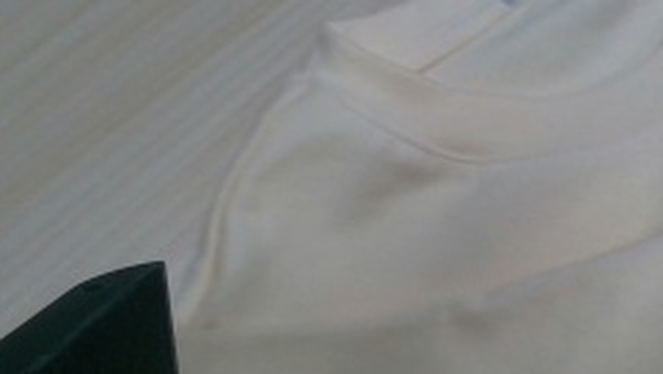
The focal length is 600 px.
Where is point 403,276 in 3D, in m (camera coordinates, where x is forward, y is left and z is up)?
(0.146, -0.018, -0.022)

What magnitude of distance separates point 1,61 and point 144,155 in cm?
6.9

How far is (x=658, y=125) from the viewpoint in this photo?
0.159 m

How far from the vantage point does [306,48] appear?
19.7 centimetres

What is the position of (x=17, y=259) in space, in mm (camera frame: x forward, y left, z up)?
(172, 84, -20)

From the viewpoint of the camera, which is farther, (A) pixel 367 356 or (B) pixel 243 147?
(B) pixel 243 147

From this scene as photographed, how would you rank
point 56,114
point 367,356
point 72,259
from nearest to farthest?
point 367,356 < point 72,259 < point 56,114

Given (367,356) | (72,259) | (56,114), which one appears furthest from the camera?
(56,114)

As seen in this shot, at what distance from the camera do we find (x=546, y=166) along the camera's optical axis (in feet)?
0.517

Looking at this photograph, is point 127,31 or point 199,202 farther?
point 127,31

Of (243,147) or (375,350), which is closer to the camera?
(375,350)

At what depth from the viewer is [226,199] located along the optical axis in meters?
0.171

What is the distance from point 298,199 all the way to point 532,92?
0.244 ft

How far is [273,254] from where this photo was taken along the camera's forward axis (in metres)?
0.157

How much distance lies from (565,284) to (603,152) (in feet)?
0.137

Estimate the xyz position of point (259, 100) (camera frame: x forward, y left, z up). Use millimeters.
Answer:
(188, 21, 26)

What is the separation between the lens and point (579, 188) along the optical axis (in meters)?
0.152

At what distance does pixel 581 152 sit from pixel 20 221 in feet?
0.517

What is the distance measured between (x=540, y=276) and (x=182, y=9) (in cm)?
14.9

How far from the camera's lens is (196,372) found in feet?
0.471

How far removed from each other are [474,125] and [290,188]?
5.5 centimetres

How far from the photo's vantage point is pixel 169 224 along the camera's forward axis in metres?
0.170

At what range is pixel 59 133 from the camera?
194mm
